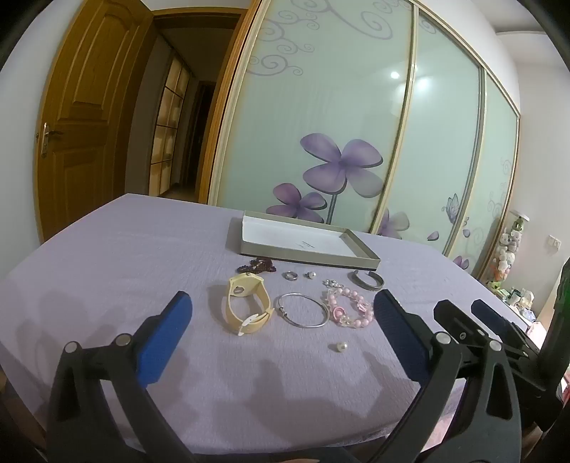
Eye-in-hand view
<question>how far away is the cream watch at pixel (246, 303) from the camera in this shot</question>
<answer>0.270 m.</answer>
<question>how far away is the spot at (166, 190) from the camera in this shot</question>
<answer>3.158 m.</answer>
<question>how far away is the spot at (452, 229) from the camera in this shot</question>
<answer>1.276 m.</answer>
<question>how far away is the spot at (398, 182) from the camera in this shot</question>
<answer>1.048 m.</answer>
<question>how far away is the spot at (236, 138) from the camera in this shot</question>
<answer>0.843 m.</answer>
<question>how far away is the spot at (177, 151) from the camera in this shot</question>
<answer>3.202 m.</answer>
